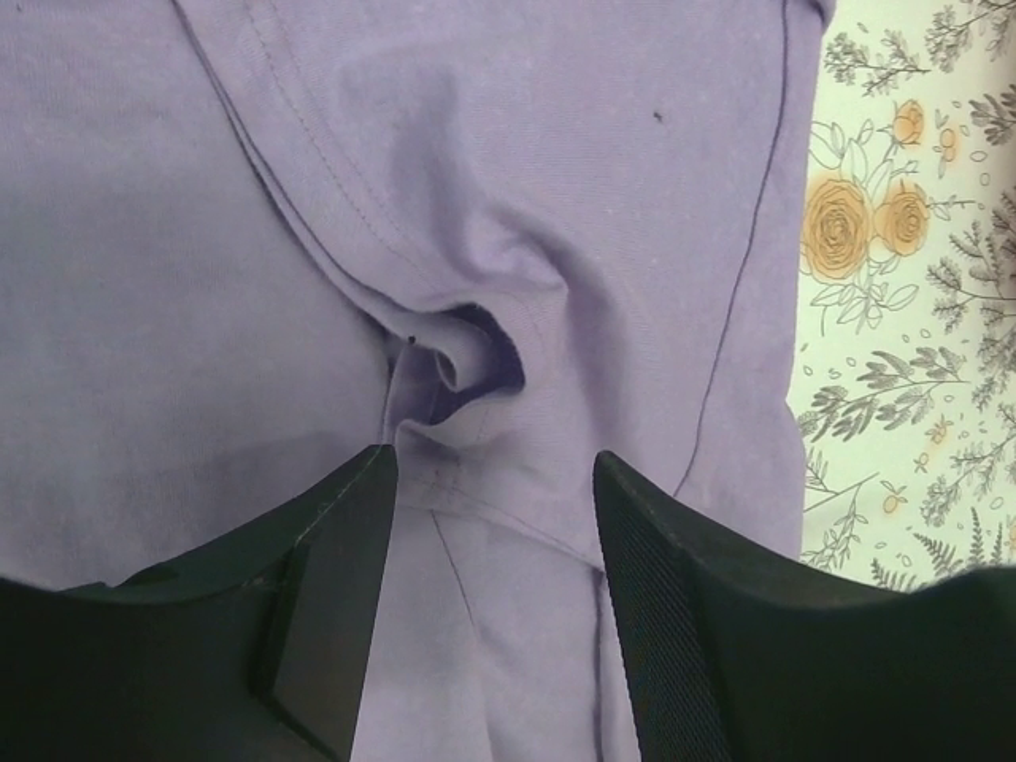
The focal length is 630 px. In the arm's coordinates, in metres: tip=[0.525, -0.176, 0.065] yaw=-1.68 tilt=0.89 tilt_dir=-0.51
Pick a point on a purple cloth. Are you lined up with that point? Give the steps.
Purple cloth: at (259, 191)
Spot straight below the gripper: (466, 451)
Error right in the picture ~ -0.049 m
Error up in the picture ~ 0.064 m
Picture right, in the arm's axes = (cos(yaw), sin(yaw)) = (cos(-1.68), sin(-1.68)) = (-0.109, -0.994)
Picture up, in the arm's axes = (-sin(yaw), cos(yaw)) = (0.994, -0.109)
Move = error right * picture right + error up * picture up = -0.049 * (-0.109, -0.994) + 0.064 * (0.994, -0.109) = (0.069, 0.042) m
Target = tip + move = (0.525, -0.176) + (0.069, 0.042) = (0.594, -0.134) m
Distance to move = sqrt(0.069**2 + 0.042**2) = 0.081 m
Lined up (within 0.02 m)? 0.081 >= 0.02, so no
